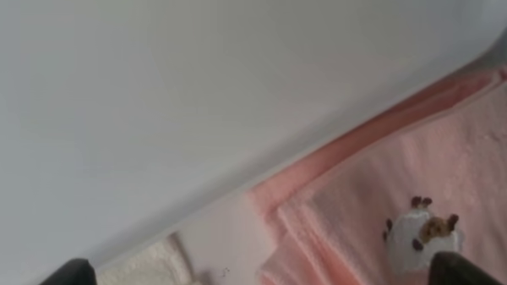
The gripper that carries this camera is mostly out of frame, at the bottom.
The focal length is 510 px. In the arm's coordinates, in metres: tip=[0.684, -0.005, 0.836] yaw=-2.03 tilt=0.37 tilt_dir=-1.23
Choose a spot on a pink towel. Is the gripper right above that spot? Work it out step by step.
Pink towel: at (329, 282)
Going straight down, the gripper lands at: (189, 193)
Error right in the picture ≈ 0.060 m
Error up in the picture ≈ -0.043 m
Picture right, in the arm's axes = (cos(yaw), sin(yaw)) = (cos(-2.03), sin(-2.03)) = (-0.443, -0.896)
Picture up, in the arm's axes = (-sin(yaw), cos(yaw)) = (0.896, -0.443)
Move = error right × picture right + error up × picture up = 0.060 × (-0.443, -0.896) + (-0.043) × (0.896, -0.443) = (-0.065, -0.035) m
New position = tip + move = (0.684, -0.005) + (-0.065, -0.035) = (0.619, -0.040) m
Distance to move = √((-0.065)² + (-0.035)²) = 0.074 m
Lined up (within 0.02 m)? 0.074 ≥ 0.02, so no
